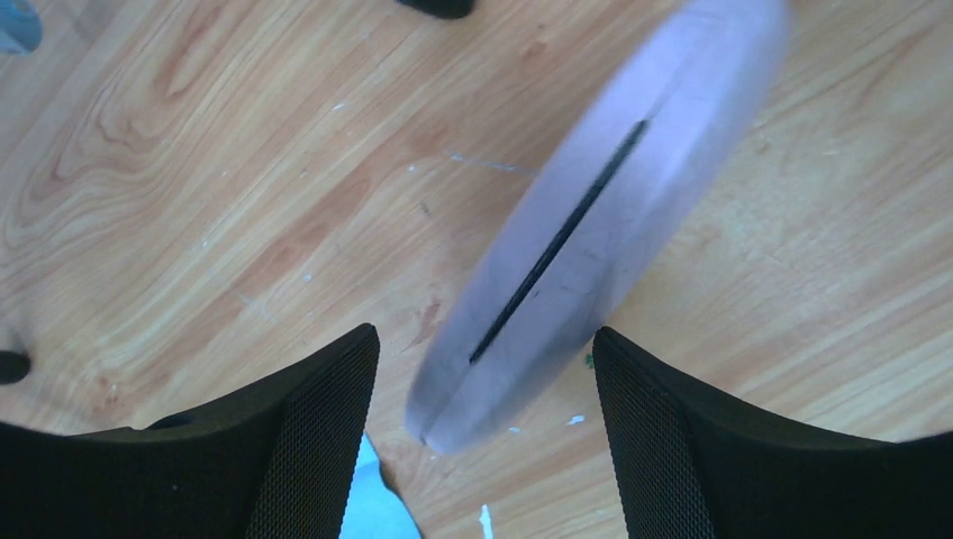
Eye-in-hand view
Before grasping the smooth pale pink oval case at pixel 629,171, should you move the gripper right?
yes

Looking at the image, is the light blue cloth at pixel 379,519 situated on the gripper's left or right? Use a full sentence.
To bring the tool in line with the light blue cloth at pixel 379,519, nudge it left.

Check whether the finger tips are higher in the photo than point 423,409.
Yes.

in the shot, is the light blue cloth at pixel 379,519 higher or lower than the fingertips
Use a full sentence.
In the shot, the light blue cloth at pixel 379,519 appears lower than the fingertips.

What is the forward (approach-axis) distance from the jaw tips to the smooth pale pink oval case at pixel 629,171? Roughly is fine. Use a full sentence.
Moving straight along its axis, the tool tip reaches the level of the smooth pale pink oval case at pixel 629,171 after 0.01m.

